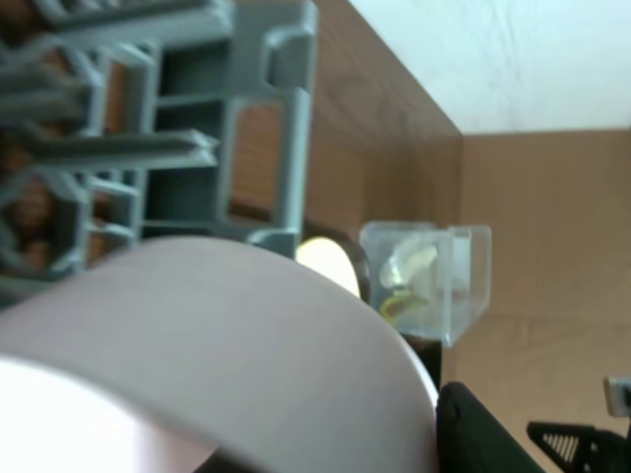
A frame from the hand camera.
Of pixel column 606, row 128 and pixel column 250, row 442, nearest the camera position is pixel column 250, row 442.
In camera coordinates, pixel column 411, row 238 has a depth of 54.4 centimeters.
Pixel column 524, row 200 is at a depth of 101.3 centimeters.
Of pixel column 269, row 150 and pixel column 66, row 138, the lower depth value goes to pixel column 66, row 138.
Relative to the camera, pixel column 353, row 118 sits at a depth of 52.3 centimeters.
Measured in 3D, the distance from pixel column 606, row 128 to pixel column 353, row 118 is 70.6 centimeters.
